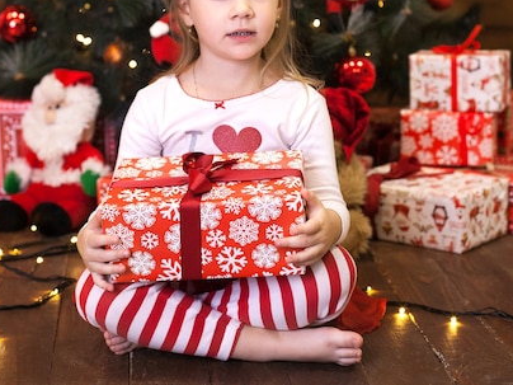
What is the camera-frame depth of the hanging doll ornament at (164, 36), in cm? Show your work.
Edges: (157, 20), (171, 66)
Real size parallel to the image plane: about 11.1 cm
Apparent size = sqrt((171 - 157)^2 + (66 - 20)^2) = 48 px
Focal length: about 1030 px
Depth = focal length * real size / apparent size = 1030 * 11.1 / 48 = 238.2 cm
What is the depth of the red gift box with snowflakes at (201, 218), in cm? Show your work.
Edges: (101, 220), (305, 210)
Real size parallel to the image plane: about 30.9 cm
Apparent size = sqrt((305 - 101)^2 + (220 - 210)^2) = 204 px
Depth = focal length * real size / apparent size = 1030 * 30.9 / 204 = 156.0 cm
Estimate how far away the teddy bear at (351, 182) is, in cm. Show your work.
Edges: (343, 87), (366, 254)
Real size parallel to the image plane: about 37.7 cm
Apparent size = sqrt((366 - 343)^2 + (254 - 87)^2) = 169 px
Depth = focal length * real size / apparent size = 1030 * 37.7 / 169 = 229.8 cm
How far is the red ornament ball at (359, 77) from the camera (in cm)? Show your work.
Edges: (337, 75), (376, 75)
Real size parallel to the image plane: about 9.4 cm
Apparent size = 376 - 337 = 39 px
Depth = focal length * real size / apparent size = 1030 * 9.4 / 39 = 248.3 cm
